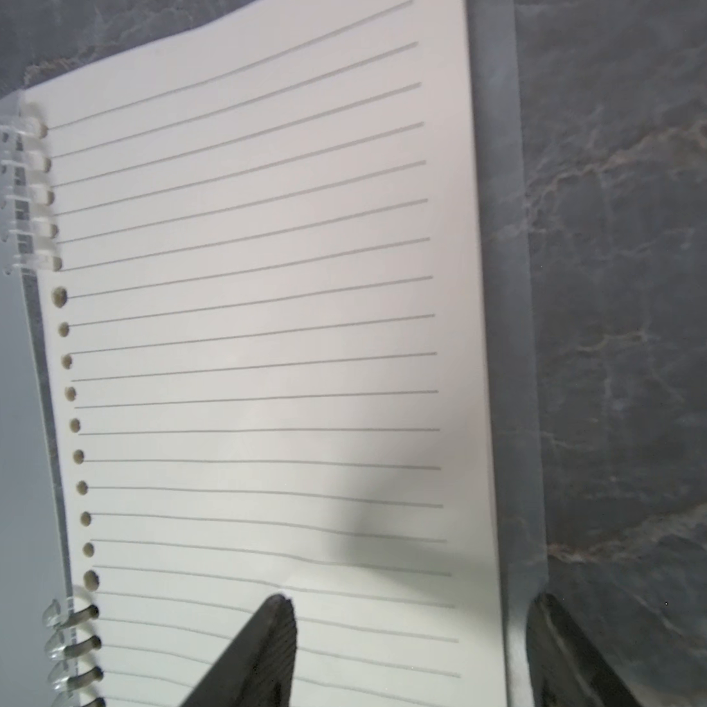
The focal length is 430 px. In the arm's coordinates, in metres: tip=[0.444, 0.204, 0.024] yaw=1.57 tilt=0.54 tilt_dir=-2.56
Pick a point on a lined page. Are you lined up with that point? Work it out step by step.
Lined page: at (267, 327)
Where the gripper would land: (429, 588)
Gap right in the image: about -0.045 m
Gap up in the image: about 0.061 m
Image right, in the arm's axes = (cos(yaw), sin(yaw)) = (cos(1.57), sin(1.57)) = (0.001, 1.000)
Image up, in the arm's axes = (-sin(yaw), cos(yaw)) = (-1.000, 0.001)
Move = gap right * image right + gap up * image up = -0.045 * (0.001, 1.000) + 0.061 * (-1.000, 0.001) = (-0.061, -0.045) m
Goal = tip + move = (0.444, 0.204) + (-0.061, -0.045) = (0.383, 0.159) m
Length of the move = sqrt((-0.061)^2 + (-0.045)^2) = 0.076 m
Lined up (within 0.02 m)? 0.076 >= 0.02, so no
